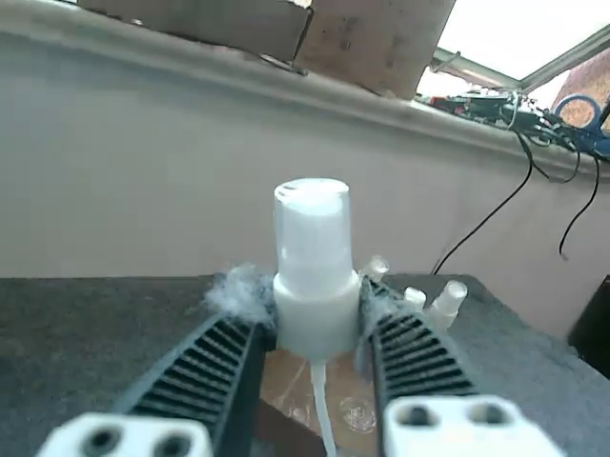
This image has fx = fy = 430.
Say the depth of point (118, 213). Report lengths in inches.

18 in

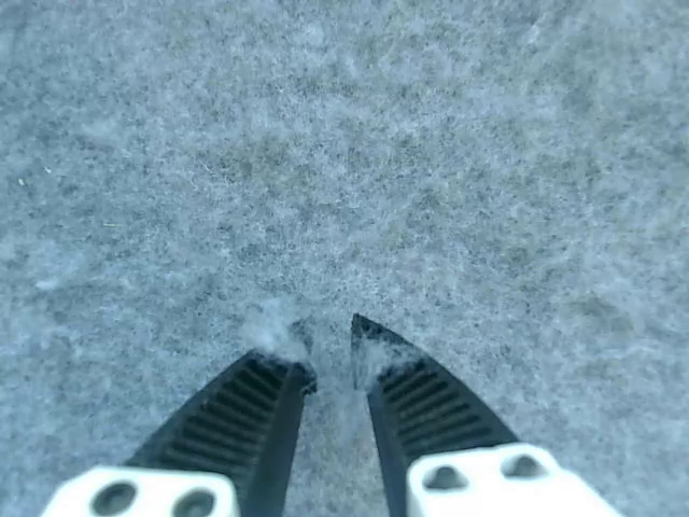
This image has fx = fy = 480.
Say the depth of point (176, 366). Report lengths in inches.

5 in

